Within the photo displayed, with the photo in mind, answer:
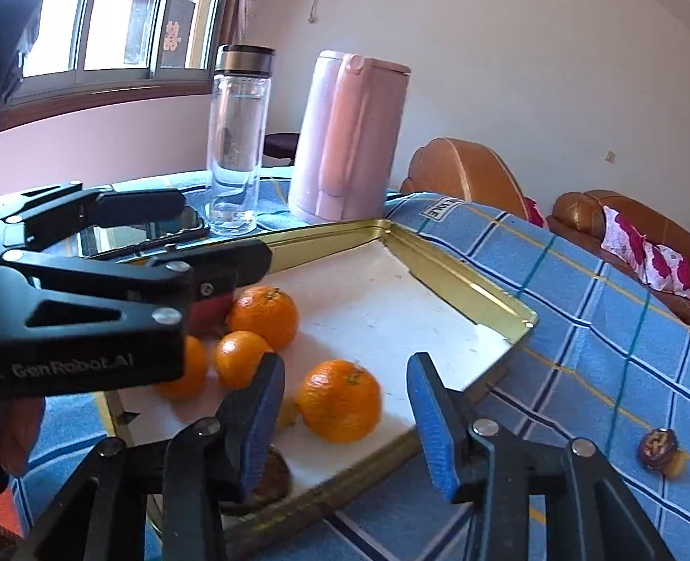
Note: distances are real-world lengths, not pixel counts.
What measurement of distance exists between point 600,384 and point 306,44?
8.480 feet

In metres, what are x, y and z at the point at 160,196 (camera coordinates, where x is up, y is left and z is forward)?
(0.046, 0.102, 0.166)

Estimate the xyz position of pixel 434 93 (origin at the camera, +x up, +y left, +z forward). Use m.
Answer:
(1.323, -0.641, 2.108)

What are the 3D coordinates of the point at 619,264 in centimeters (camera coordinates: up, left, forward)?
(8.7, -172.9, 164.5)

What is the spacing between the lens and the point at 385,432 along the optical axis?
18.8cm

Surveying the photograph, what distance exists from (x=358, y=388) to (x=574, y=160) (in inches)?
111.87

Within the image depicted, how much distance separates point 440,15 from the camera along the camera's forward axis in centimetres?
179.6

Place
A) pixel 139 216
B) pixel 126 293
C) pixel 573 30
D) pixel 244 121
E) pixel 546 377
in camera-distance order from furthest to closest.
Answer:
pixel 573 30 → pixel 244 121 → pixel 546 377 → pixel 139 216 → pixel 126 293

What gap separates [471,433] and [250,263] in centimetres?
10.1

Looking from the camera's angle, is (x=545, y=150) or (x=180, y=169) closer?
(x=180, y=169)

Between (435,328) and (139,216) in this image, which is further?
(435,328)

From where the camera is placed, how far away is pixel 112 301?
0.239 ft

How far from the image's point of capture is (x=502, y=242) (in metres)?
0.400

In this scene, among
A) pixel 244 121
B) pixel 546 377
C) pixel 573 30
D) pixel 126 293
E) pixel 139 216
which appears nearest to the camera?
pixel 126 293

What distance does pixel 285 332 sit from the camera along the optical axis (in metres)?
0.222

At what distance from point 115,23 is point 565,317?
1914 millimetres

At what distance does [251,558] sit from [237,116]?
1.223 feet

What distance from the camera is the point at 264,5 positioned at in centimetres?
187.9

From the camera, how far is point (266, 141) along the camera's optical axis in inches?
76.65

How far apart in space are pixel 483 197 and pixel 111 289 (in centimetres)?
127.9

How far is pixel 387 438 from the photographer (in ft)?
0.602

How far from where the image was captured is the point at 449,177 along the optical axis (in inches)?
53.37

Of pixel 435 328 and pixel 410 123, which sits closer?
pixel 435 328
